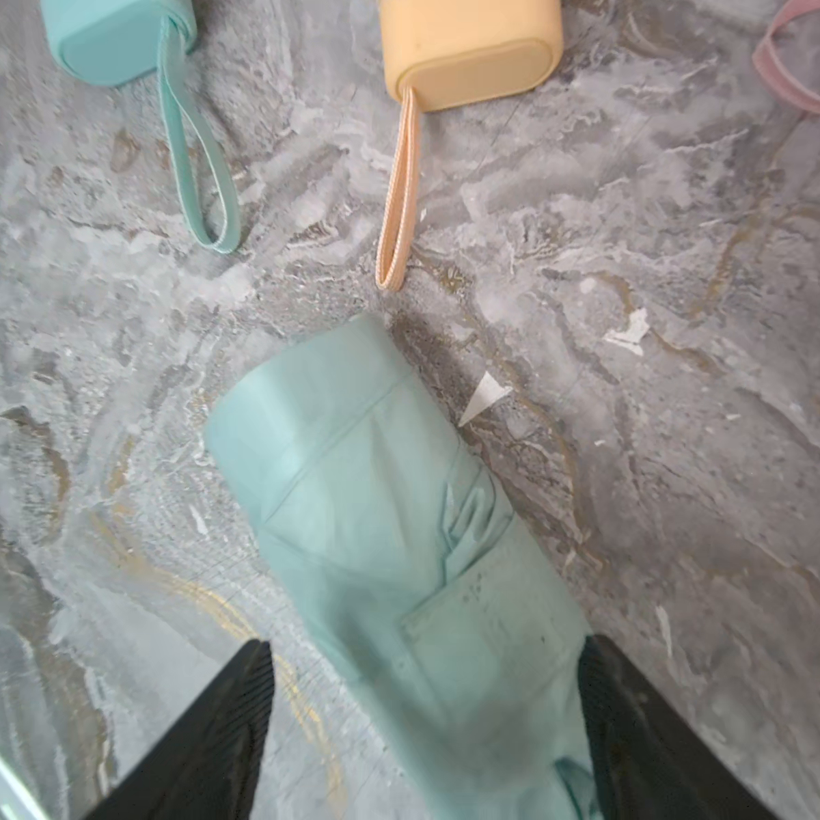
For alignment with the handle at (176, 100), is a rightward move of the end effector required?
No
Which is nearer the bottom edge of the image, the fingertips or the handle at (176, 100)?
The fingertips
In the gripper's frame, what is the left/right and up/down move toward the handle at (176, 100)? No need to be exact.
Left: 9 centimetres and up: 11 centimetres
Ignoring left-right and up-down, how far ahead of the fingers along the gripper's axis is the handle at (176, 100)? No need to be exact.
13 centimetres
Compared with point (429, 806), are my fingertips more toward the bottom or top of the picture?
Top
